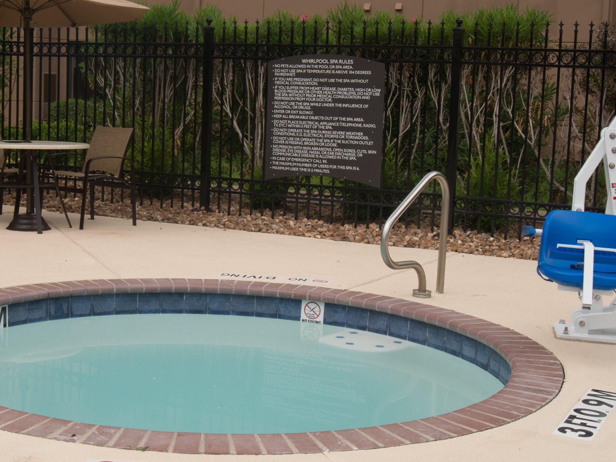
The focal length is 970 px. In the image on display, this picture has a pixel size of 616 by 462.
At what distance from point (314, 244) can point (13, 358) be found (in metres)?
4.35

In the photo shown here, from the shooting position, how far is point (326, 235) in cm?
1056

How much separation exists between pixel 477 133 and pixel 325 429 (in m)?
6.42

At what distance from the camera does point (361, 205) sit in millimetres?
11007

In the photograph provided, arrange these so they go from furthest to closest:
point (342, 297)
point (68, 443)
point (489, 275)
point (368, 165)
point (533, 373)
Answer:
1. point (368, 165)
2. point (489, 275)
3. point (342, 297)
4. point (533, 373)
5. point (68, 443)

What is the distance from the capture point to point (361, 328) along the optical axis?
719 centimetres

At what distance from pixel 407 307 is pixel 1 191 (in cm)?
536

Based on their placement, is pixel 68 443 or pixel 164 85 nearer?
pixel 68 443

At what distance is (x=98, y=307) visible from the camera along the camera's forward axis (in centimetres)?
720

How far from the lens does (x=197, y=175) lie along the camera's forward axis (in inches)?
465

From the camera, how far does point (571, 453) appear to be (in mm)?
4474

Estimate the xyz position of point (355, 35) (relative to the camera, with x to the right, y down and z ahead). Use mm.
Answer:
(532, -2292, 11364)

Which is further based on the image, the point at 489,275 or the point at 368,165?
the point at 368,165

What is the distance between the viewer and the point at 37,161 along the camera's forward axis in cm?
1004

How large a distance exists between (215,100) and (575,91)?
4.23m

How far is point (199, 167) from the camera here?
12.1 metres

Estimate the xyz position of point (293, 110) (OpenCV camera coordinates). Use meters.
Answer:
(-0.18, -1.36, 10.93)

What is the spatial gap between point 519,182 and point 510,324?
430 centimetres

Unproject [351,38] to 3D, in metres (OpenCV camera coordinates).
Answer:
(0.48, -2.24, 11.26)

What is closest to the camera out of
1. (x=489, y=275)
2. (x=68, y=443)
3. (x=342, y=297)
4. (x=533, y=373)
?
(x=68, y=443)

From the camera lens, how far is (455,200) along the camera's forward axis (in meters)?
10.7

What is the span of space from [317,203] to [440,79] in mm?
2032

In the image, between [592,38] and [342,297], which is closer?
[342,297]
